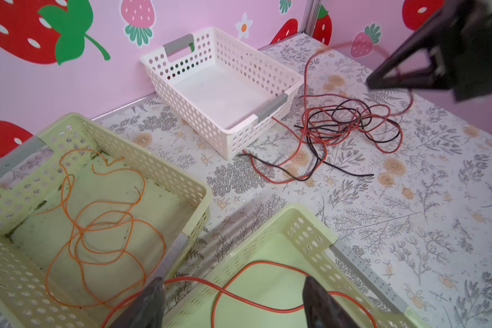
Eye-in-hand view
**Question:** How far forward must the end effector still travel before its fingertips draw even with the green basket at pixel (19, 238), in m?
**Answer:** around 0.168 meters

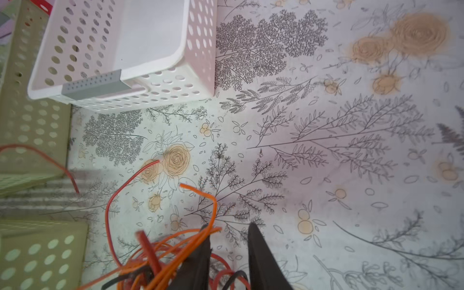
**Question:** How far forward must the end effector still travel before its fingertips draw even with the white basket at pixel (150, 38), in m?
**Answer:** around 0.247 meters

